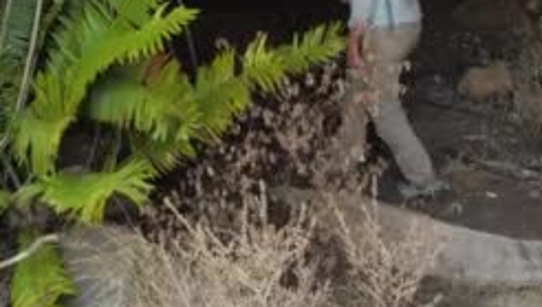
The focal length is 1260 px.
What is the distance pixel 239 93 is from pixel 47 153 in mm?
748

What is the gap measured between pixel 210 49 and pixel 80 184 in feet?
8.05

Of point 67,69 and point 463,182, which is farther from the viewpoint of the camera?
point 463,182

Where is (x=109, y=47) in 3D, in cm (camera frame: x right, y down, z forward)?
(-58, -38, 448)

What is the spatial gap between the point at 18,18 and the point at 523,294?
90.9 inches

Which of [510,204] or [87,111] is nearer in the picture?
[87,111]

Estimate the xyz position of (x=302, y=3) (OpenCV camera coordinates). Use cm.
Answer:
(19, -90, 753)

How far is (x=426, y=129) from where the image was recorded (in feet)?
21.7

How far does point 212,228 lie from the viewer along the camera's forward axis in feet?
15.5

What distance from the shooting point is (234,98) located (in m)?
4.74

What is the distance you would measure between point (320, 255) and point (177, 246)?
0.87 m

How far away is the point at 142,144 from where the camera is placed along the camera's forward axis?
15.9 ft

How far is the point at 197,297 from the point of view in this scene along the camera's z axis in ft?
13.5

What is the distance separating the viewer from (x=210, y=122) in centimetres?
474

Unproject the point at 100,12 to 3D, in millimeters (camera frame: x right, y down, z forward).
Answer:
(-662, -547, 4859)

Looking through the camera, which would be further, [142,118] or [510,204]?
[510,204]

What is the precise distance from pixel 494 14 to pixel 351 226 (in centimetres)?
313

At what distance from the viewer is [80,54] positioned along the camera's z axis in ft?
15.6

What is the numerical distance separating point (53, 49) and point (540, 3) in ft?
11.8

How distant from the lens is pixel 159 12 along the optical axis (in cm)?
443

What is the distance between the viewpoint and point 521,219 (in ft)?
18.5

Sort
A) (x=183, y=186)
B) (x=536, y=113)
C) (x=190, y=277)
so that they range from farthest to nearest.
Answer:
(x=536, y=113) → (x=183, y=186) → (x=190, y=277)

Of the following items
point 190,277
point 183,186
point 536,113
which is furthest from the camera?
point 536,113
